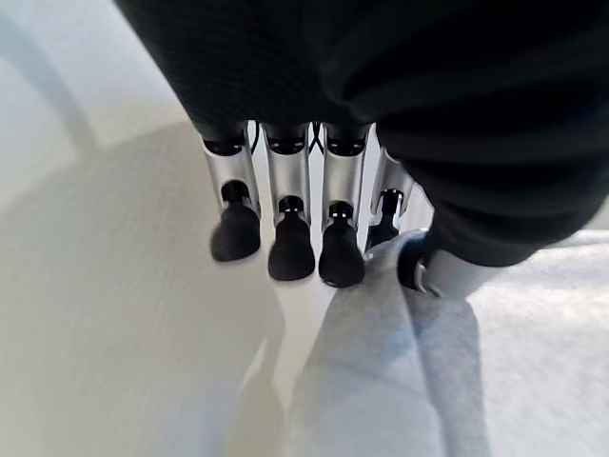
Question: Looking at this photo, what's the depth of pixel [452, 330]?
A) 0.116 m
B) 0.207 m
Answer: A

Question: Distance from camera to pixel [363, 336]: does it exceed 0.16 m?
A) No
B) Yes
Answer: A

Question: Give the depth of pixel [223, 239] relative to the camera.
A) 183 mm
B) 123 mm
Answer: B

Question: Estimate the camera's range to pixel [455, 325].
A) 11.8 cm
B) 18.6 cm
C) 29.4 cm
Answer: A

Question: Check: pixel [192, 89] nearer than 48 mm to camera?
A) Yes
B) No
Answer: B

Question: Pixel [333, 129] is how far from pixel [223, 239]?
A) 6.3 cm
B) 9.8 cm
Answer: A

